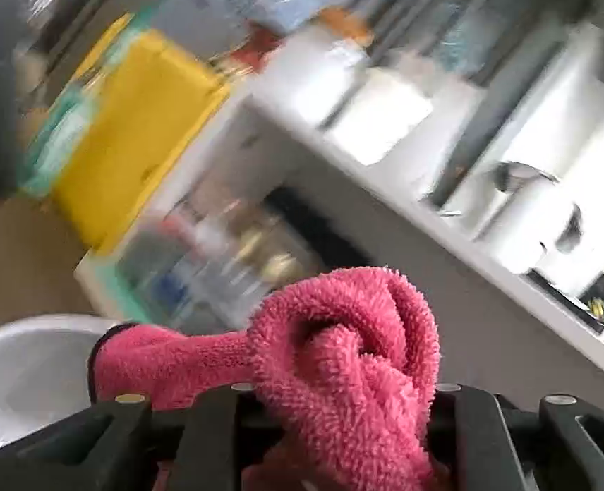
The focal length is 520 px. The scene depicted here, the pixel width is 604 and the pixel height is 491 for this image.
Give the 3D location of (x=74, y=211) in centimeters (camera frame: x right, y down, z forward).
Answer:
(-25.2, -3.6, 54.5)

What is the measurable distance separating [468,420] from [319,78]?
454mm

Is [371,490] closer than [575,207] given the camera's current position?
Yes

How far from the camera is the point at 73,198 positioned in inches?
21.59

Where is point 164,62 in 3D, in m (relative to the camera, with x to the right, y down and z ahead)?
(-0.153, -0.198, 0.539)

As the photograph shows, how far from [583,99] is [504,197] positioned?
36.59 inches

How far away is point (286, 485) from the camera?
8.0 cm

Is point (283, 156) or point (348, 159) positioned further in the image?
point (283, 156)

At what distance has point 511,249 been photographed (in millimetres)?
2351

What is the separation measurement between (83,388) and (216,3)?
1158mm

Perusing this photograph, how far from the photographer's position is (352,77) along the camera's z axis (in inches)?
19.97

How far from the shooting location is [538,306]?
0.33 metres

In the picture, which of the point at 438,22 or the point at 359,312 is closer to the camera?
the point at 359,312

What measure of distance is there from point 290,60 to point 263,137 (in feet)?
0.29

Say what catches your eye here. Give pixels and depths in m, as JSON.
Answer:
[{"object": "bowl", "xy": [13, 367], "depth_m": 0.182}]

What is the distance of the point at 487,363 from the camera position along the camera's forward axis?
50.5cm

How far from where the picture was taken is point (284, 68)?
0.50m

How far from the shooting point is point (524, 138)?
2.63 metres
